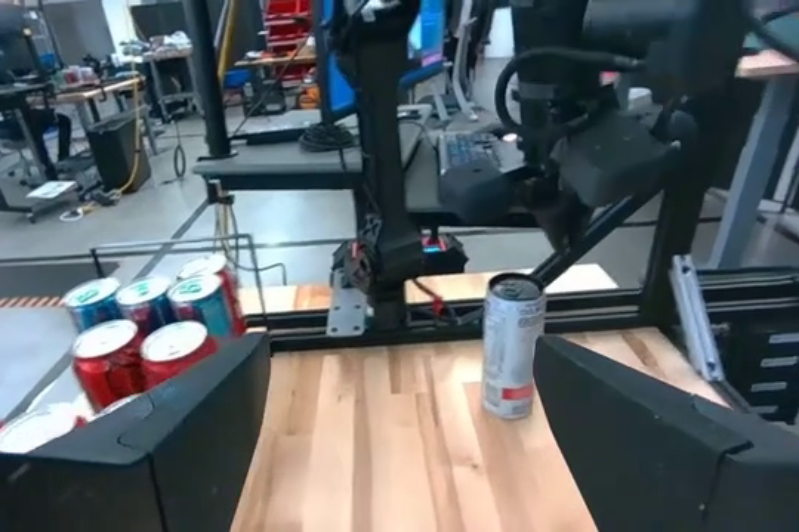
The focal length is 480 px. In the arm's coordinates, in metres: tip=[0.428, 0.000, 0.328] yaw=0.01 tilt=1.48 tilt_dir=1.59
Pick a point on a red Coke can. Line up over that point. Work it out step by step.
Red Coke can: at (107, 355)
Where the gripper would land: below the picture
Gap right in the picture ≈ -0.241 m
Gap up in the picture ≈ 0.246 m
Picture right, in the arm's axes = (cos(yaw), sin(yaw)) = (cos(0.01), sin(0.01)) = (1.000, 0.010)
Picture up, in the arm's axes = (-sin(yaw), cos(yaw)) = (-0.010, 1.000)
Move = gap right × picture right + gap up × picture up = -0.241 × (1.000, 0.010) + 0.246 × (-0.010, 1.000) = (-0.243, 0.244) m
Goal = tip + move = (0.428, 0.000) + (-0.243, 0.244) = (0.185, 0.244) m
Length of the move = √((-0.243)² + 0.244²) = 0.344 m
Lined up to begin with (within 0.02 m)? 0.344 ≥ 0.02, so no
